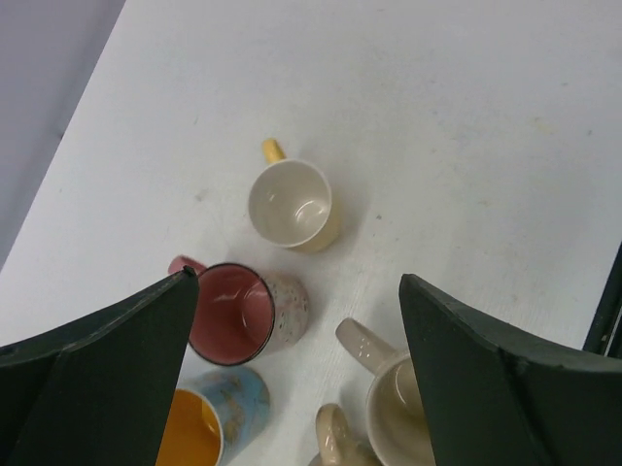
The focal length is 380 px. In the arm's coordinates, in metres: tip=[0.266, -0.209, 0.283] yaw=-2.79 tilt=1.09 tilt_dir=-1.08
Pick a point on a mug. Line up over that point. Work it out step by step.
Mug: pixel (251, 313)
Going straight down, the gripper lands at: (371, 300)
Error right in the image ≈ -0.131 m
Error up in the image ≈ -0.015 m
Image right, in the arm's axes = (cos(yaw), sin(yaw)) = (cos(-2.79), sin(-2.79)) = (-0.939, -0.344)
Image up, in the arm's axes = (-sin(yaw), cos(yaw)) = (0.344, -0.939)
Move = error right × image right + error up × image up = -0.131 × (-0.939, -0.344) + (-0.015) × (0.344, -0.939) = (0.118, 0.059) m
Target = tip + move = (0.266, -0.209) + (0.118, 0.059) = (0.384, -0.150) m
Distance to move = √(0.118² + 0.059²) = 0.132 m
Already lined up (within 0.02 m)? 0.132 ≥ 0.02, so no
